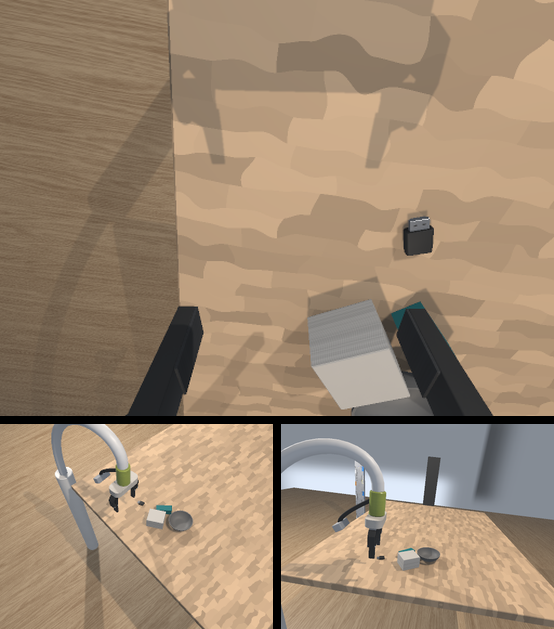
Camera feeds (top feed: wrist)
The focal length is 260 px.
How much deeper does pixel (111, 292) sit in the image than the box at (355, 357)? 115.3 cm
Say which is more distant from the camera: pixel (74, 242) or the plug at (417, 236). pixel (74, 242)
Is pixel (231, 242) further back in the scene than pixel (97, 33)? nope
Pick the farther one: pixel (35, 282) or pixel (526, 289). pixel (35, 282)
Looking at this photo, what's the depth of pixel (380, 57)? 14.6 cm
